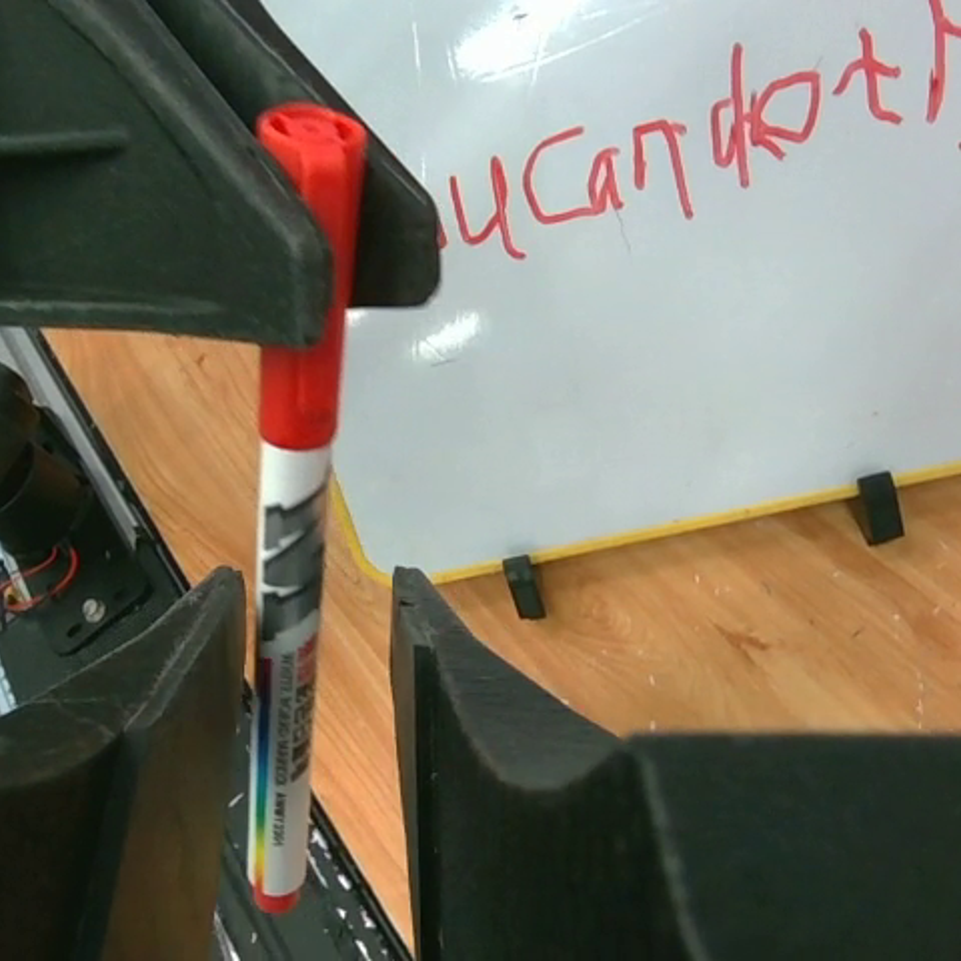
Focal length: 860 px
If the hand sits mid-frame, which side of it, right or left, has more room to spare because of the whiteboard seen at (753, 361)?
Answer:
Left
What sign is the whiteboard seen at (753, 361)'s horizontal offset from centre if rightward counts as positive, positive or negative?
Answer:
Positive
